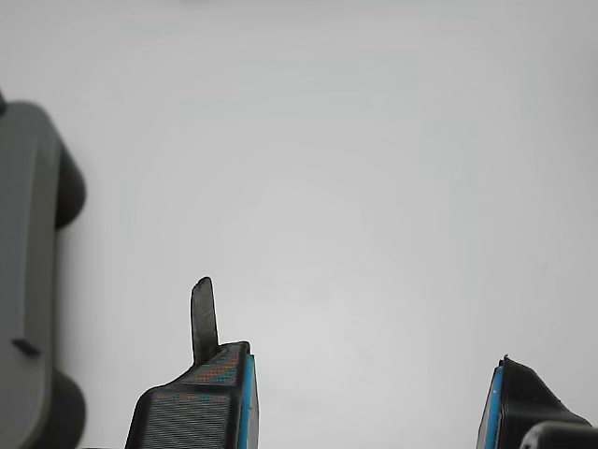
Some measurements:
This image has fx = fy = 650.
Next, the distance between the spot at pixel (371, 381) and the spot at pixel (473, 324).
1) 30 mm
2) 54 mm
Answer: 2
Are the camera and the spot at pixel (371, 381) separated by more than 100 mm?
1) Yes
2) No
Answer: 1
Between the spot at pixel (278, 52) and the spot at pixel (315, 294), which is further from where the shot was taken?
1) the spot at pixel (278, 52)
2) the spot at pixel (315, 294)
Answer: 1
